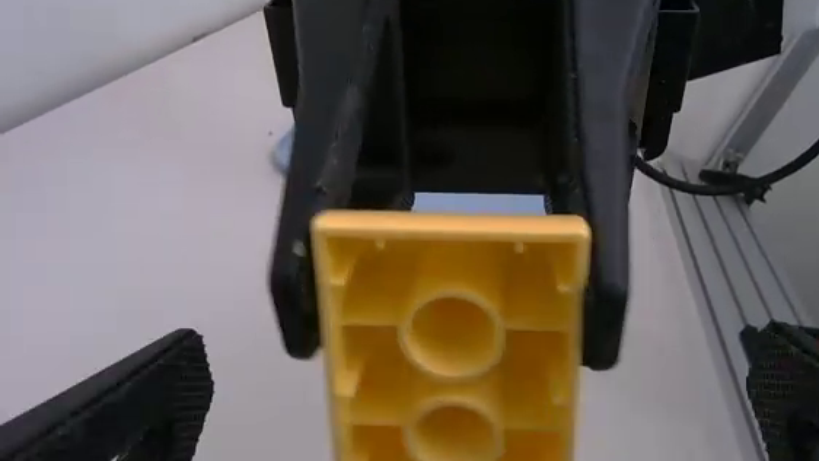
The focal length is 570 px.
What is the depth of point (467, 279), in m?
0.06
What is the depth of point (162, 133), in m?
0.54
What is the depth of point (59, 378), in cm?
32.3
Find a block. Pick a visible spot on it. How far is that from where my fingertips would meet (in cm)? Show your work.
Where the fingertips would meet: pixel (481, 358), depth ≈ 9.5 cm
Block: pixel (453, 356), depth ≈ 6.5 cm
Ahead = object depth - fingertip depth = 6.5 - 9.5 = -3.0 cm
Right of the fingertips ≈ -0.3 cm
Down from the fingertips ≈ -1.1 cm
Distance = √(ahead² + right² + down²) = √((-3.0)² + (-0.3)² + (-1.1)²) = 3.2 cm
